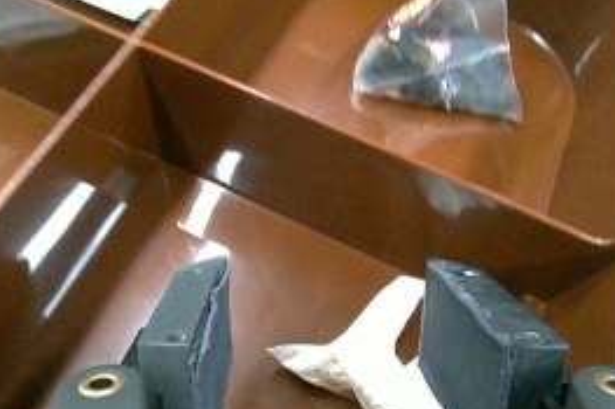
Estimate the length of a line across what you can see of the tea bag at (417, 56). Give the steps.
Actual span ≈ 4.8 cm
Edges: (361, 56), (508, 56)
Span in pixels = 508 - 361 = 147 px
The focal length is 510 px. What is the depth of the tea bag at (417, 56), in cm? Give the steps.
Distance = focal length × actual span / span in pixels = 510 × 4.8 / 147 = 16.7 cm
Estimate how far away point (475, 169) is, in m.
0.170
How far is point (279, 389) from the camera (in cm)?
14.0
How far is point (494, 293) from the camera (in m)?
0.084
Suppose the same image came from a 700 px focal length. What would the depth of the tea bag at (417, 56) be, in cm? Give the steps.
Distance = focal length × actual span / span in pixels = 700 × 4.8 / 147 = 22.9 cm
